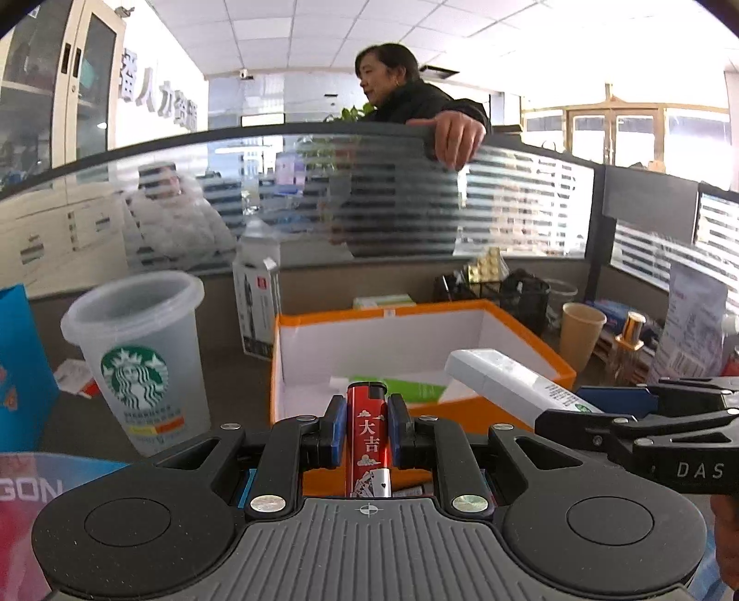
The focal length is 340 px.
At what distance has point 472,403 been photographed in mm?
268

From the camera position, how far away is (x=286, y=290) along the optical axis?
0.528 metres

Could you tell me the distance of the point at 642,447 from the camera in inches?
3.81

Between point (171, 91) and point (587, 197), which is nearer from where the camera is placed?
point (587, 197)

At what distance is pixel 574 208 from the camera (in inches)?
23.60

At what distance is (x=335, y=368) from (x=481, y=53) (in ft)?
14.340

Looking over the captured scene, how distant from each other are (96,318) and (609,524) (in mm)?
431

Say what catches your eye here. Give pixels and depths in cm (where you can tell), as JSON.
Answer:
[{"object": "blue bag", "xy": [23, 364]}, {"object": "remote", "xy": [513, 381], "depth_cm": 18.5}, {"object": "orange box", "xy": [467, 408], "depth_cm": 26.9}, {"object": "red lighter", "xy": [368, 438], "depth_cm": 12.3}]

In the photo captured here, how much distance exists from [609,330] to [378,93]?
0.894 metres

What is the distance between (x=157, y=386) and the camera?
0.907 ft

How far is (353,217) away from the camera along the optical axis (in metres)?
0.515

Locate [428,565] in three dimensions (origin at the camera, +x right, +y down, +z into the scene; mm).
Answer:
(9, 40, 45)

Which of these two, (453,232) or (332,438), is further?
(453,232)

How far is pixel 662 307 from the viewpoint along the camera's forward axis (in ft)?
1.600

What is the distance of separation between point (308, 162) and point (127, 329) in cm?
34.8

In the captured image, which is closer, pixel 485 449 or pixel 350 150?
pixel 485 449

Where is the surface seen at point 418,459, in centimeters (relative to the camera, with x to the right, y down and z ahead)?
(1.4, 4.0, 9.2)

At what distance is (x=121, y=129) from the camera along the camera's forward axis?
1.577 metres
